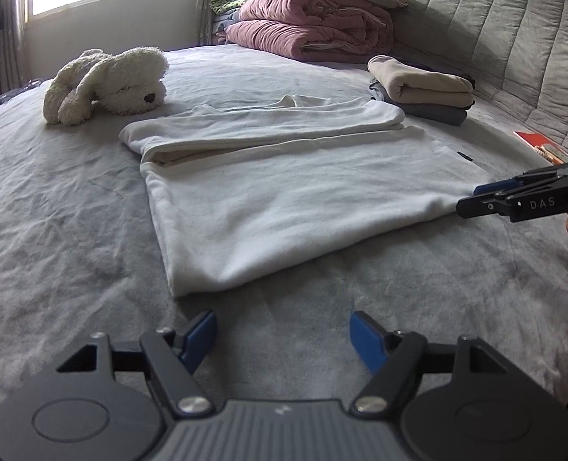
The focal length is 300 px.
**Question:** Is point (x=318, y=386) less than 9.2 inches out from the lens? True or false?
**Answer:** True

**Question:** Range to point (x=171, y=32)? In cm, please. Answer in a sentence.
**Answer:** The camera is separated from point (x=171, y=32) by 195.7 centimeters.

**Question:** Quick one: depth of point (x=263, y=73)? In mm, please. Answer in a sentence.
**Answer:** Seen from the camera, point (x=263, y=73) lies at a depth of 700 millimeters.

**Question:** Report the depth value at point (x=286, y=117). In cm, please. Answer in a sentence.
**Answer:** Point (x=286, y=117) has a depth from the camera of 39.2 centimeters.

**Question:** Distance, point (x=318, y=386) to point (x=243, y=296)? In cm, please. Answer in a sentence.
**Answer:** The distance separating point (x=318, y=386) and point (x=243, y=296) is roughly 6.7 centimeters.

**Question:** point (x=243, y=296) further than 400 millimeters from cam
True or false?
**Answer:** False

